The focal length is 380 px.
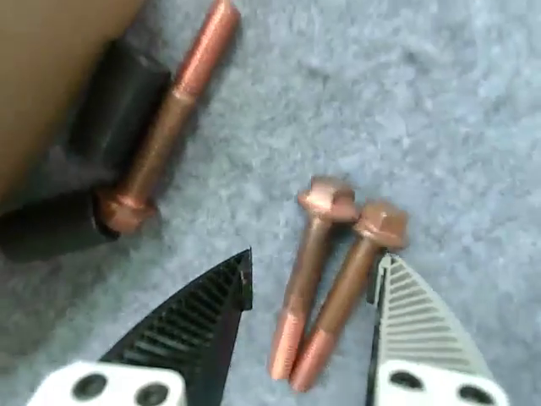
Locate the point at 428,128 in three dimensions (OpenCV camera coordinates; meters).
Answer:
(0.049, -0.021, 0.116)

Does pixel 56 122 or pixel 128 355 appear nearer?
pixel 128 355

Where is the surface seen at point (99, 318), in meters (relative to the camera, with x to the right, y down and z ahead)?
(-0.059, 0.043, 0.137)

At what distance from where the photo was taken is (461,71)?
111 millimetres

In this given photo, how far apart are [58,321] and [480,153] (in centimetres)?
15.3

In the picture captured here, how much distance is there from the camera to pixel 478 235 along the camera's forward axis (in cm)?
12.6

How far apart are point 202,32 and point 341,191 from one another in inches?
2.36

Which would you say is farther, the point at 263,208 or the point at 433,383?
the point at 263,208

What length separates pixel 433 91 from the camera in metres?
0.112

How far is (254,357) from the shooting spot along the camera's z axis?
0.466 feet

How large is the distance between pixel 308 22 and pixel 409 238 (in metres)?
0.074

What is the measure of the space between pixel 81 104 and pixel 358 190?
0.288 feet

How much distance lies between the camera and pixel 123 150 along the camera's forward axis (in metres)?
0.110

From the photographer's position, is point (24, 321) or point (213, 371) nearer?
point (213, 371)

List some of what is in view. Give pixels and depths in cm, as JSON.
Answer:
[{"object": "box wall", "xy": [43, 76], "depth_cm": 9.0}]

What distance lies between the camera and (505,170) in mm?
120

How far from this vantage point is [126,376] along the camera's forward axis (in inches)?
2.83

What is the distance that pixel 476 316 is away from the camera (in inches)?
5.34
